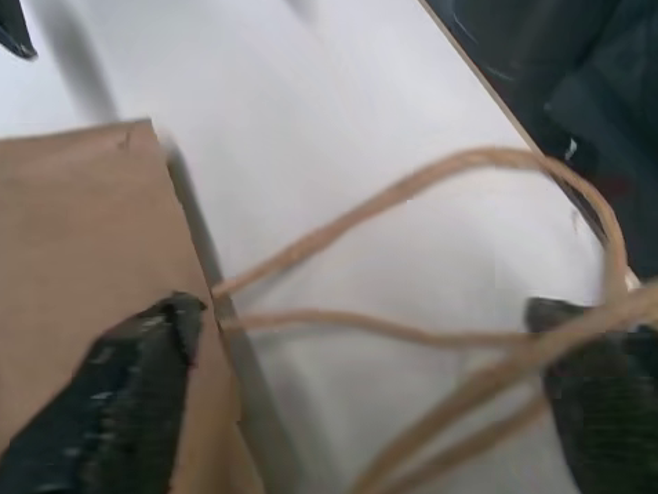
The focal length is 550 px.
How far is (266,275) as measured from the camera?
6.33 inches

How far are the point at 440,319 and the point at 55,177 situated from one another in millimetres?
107

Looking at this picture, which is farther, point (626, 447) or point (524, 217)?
point (524, 217)

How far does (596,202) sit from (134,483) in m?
0.125

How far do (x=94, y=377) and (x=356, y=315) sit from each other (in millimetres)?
89

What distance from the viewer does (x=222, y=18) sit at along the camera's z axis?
0.194 m

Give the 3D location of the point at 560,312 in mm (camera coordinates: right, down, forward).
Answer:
(40, 11, 95)

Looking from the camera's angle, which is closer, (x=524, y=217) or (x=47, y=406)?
(x=47, y=406)

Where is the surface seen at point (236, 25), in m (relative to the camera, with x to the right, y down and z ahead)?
(-0.032, -0.077, 0.192)

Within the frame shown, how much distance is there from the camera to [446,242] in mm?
148

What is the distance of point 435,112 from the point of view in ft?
0.524

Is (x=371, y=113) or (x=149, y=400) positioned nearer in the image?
(x=149, y=400)

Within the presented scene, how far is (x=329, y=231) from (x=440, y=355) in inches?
1.88

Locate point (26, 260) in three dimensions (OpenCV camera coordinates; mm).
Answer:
(-73, 3, 129)

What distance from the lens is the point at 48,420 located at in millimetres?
64

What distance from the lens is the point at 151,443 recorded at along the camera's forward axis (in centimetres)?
7.5

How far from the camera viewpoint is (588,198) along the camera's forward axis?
14.0 cm

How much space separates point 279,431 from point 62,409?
88mm

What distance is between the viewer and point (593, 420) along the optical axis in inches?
3.17

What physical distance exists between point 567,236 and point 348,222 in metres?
0.059

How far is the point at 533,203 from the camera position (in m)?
0.144
